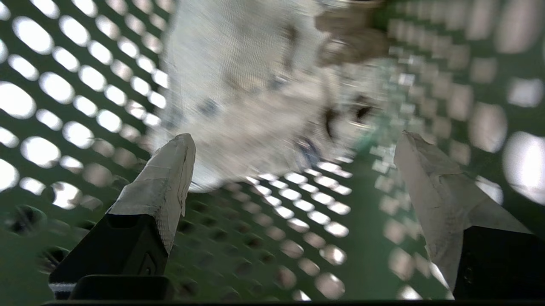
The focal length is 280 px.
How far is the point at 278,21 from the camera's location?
26.7 cm

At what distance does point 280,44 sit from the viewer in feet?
0.916

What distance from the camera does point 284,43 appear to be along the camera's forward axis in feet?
0.917

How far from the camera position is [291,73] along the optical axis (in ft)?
0.965

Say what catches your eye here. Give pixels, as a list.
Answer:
- clothes (255, 93)
